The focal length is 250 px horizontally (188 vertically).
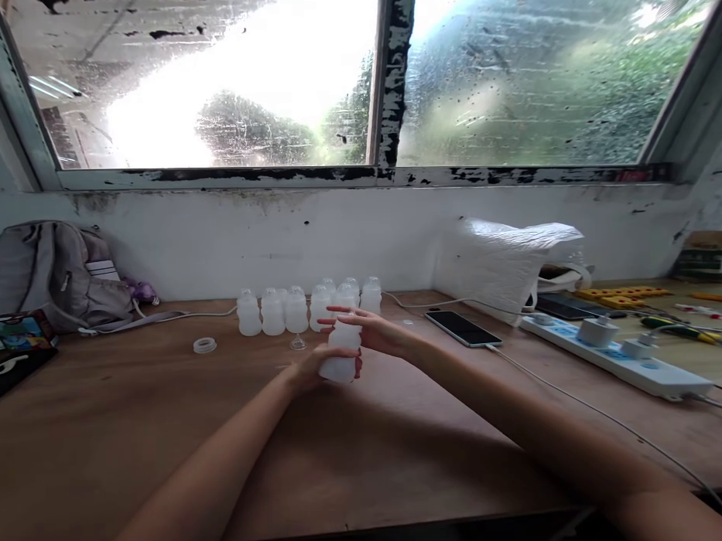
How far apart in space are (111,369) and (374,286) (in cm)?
56.6

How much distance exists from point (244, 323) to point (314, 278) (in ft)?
1.019

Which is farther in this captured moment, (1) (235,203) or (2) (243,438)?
(1) (235,203)

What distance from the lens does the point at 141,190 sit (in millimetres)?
514

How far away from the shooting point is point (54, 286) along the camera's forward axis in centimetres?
42.9

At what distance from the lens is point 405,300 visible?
0.796m

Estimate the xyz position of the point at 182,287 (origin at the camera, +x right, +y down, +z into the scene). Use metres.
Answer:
(-0.553, 0.069, 0.657)

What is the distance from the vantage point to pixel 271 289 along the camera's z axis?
0.487 m

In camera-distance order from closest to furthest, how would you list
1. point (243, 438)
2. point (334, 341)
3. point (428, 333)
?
point (243, 438), point (334, 341), point (428, 333)

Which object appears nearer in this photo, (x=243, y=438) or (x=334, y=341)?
(x=243, y=438)

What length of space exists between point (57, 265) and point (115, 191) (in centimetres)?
28.8

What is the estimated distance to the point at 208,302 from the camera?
0.654m

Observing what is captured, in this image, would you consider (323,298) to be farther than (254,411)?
Yes

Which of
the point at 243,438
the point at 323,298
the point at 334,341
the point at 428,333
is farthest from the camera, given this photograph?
the point at 428,333

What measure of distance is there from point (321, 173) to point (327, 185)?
0.047m

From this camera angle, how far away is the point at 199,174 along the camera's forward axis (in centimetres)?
57.7

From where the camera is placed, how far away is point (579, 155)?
3.164ft

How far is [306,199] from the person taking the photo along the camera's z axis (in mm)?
646

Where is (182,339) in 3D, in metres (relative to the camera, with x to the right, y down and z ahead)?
(-0.384, 0.200, 0.455)

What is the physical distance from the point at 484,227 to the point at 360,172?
381 mm

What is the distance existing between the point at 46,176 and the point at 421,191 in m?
1.003

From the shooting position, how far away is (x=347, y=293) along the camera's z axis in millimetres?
559

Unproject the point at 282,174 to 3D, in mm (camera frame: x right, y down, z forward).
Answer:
(-217, -352, 644)
